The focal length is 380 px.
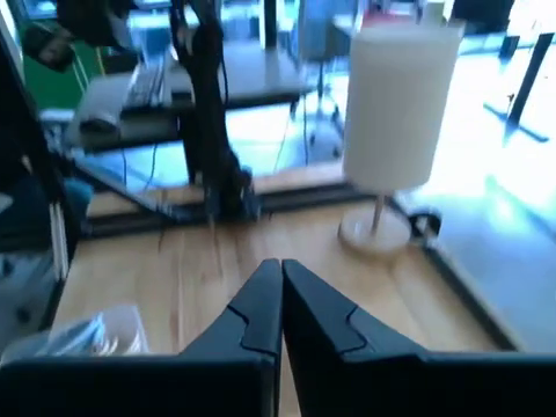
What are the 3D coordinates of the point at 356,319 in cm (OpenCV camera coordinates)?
(1.4, 2.1, 7.1)

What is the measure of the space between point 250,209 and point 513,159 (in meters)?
2.613

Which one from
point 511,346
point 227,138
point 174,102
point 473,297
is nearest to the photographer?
point 511,346

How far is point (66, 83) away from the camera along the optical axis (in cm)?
275.3

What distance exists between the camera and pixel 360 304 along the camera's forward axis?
2.249 ft

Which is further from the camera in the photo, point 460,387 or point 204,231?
point 204,231

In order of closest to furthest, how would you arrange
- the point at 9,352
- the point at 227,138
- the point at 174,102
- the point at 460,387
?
the point at 460,387
the point at 9,352
the point at 227,138
the point at 174,102

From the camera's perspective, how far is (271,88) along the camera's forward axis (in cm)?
116.7

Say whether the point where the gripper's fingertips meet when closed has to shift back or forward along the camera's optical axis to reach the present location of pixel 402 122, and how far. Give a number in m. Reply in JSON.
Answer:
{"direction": "forward", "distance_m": 0.473}

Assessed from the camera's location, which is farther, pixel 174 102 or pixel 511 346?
pixel 174 102

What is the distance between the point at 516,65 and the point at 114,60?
4079 mm

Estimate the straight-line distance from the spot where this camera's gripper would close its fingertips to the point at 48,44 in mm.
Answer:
442

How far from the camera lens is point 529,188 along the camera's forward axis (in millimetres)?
2499

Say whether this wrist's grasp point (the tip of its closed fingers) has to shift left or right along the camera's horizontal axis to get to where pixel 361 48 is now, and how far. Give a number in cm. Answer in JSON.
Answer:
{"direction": "right", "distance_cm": 12.0}

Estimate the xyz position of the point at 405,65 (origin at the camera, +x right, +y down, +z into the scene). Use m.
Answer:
(0.176, -0.198, 0.532)

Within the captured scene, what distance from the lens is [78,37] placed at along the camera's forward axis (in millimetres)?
387

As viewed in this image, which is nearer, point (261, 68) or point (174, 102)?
point (174, 102)

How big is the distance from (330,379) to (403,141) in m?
0.585

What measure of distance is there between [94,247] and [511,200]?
243.6 centimetres

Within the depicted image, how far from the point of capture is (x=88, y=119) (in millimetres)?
1133

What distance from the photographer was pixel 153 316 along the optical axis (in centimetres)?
66.2

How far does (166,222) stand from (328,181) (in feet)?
1.390

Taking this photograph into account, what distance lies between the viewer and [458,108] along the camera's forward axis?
353.7 cm

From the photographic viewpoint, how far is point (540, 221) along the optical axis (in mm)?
2236

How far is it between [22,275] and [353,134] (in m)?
1.980

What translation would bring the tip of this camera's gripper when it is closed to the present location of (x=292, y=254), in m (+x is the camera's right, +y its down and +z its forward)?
(0.027, 0.077, 0.681)

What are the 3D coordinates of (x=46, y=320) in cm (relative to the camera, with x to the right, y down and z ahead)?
(-43.1, 20.9, 66.2)
